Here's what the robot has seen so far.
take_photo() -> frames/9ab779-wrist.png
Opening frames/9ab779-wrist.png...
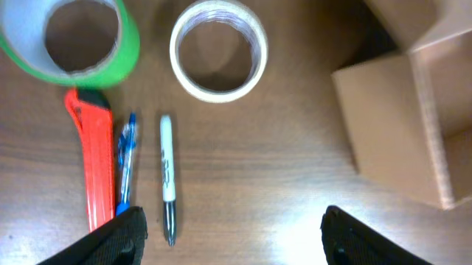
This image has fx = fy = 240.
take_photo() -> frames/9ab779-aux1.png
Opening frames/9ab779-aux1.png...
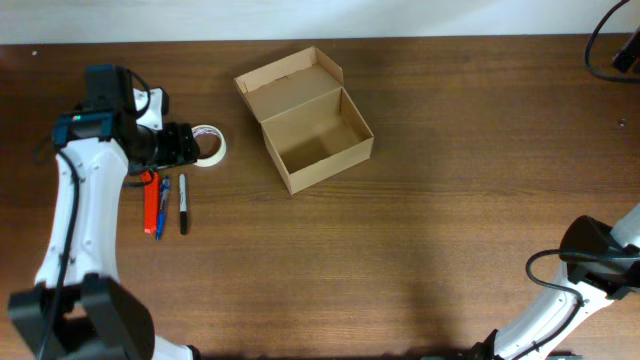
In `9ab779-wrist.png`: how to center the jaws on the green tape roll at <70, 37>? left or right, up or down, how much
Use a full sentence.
Pointing the fingers straight at the green tape roll at <70, 37> calls for a shift of 0.154 m left and 0.056 m up.
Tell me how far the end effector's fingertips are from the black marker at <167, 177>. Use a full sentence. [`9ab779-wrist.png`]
The distance separating the black marker at <167, 177> from the fingertips is 0.159 m.
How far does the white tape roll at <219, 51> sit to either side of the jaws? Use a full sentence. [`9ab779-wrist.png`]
With respect to the gripper tips, the lateral displacement of the white tape roll at <219, 51> is 0.017 m left.
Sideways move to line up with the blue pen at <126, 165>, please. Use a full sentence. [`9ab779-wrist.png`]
I need to move sideways to line up with the blue pen at <126, 165>, and the move is 0.106 m left.
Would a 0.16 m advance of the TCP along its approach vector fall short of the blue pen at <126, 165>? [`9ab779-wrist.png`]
Nope
